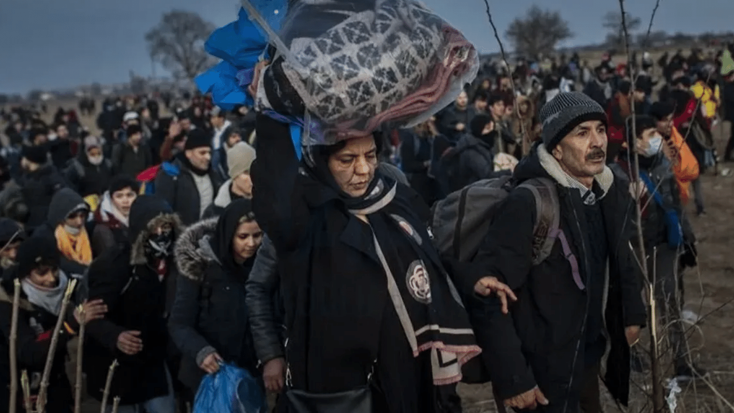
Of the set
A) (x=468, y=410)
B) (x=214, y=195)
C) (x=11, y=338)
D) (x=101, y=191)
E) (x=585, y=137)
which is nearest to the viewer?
(x=11, y=338)

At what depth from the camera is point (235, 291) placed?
139 inches

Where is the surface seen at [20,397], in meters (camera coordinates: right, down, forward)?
(-1.78, 0.98, 4.06)

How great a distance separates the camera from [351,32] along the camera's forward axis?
1.99m

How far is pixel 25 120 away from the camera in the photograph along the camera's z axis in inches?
1340

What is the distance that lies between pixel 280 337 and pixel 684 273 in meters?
6.35

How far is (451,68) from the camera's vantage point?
218 centimetres

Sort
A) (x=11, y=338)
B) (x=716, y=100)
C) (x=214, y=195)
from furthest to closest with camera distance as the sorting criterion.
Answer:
(x=716, y=100), (x=214, y=195), (x=11, y=338)

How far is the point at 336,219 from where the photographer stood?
2.32m

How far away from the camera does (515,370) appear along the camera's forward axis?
2682mm

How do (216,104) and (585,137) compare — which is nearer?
(216,104)

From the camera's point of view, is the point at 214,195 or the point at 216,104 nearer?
the point at 216,104

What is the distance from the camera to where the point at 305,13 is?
2.02 meters

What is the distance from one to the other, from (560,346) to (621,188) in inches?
27.3

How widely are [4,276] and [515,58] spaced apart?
39279 mm

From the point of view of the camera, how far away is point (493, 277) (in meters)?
2.72

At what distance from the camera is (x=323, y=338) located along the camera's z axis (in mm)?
2288

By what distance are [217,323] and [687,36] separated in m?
67.8

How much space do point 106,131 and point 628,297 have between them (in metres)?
16.7

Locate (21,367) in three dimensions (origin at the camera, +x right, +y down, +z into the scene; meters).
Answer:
(-1.75, 0.81, 3.99)

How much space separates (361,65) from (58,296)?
2.77 m

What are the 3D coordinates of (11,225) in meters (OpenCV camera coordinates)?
(-2.27, 0.12, 5.05)

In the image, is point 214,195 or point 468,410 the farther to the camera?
point 214,195
